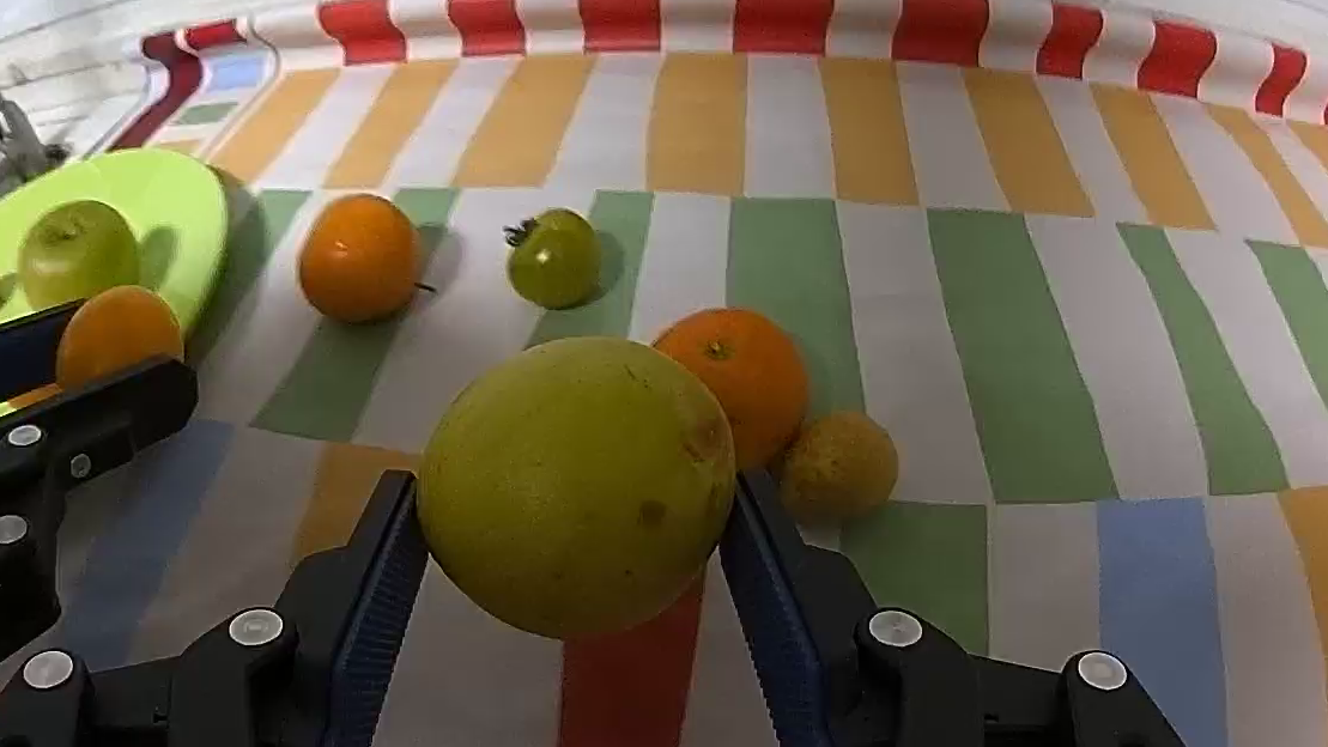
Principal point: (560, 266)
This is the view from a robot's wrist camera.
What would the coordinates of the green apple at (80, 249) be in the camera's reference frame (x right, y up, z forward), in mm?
(-169, 13, 213)

